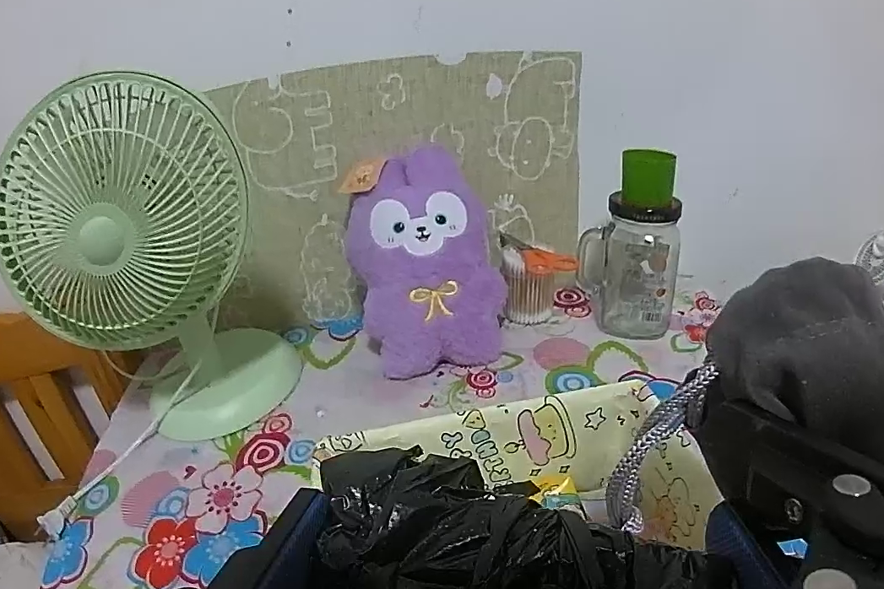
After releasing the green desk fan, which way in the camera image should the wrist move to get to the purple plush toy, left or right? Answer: right
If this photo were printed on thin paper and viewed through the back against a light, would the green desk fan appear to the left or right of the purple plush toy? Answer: right
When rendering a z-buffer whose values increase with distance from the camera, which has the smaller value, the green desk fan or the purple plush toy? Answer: the green desk fan
